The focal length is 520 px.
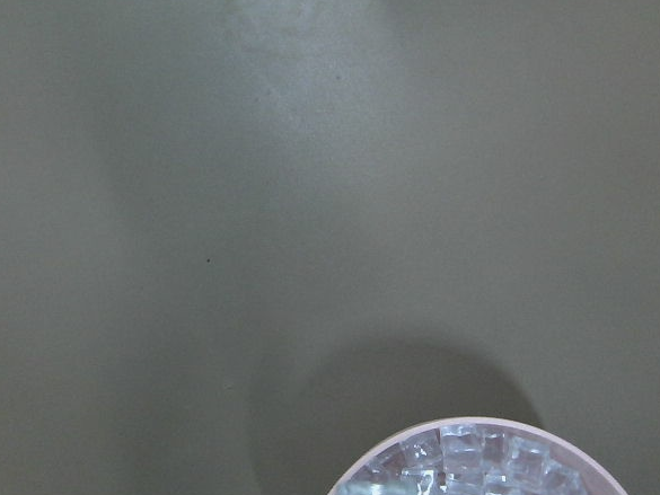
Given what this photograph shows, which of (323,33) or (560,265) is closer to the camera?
(560,265)

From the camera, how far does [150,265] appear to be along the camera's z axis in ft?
1.307

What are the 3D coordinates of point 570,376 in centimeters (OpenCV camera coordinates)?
(17.5, 9.4, 37.7)

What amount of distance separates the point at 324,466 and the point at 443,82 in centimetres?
30.3

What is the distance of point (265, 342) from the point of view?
0.388m

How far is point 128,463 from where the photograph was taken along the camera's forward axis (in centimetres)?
38.2

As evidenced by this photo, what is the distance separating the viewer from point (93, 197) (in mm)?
406

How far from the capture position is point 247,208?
1.314 ft

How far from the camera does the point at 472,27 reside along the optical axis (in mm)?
410

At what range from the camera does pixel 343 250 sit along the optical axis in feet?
1.293

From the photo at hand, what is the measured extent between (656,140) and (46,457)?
51.5 centimetres

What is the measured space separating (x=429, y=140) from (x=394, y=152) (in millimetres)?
28

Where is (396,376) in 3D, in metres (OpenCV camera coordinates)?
(0.049, 0.095, 0.382)

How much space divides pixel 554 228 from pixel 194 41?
0.315 meters

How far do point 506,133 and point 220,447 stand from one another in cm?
31.8

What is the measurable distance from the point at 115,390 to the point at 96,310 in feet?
0.203

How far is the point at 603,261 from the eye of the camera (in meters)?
0.385

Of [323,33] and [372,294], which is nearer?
[372,294]

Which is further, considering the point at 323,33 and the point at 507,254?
the point at 323,33

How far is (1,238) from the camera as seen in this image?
1.332 ft

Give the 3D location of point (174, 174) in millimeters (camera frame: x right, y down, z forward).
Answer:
(-120, -57, 406)
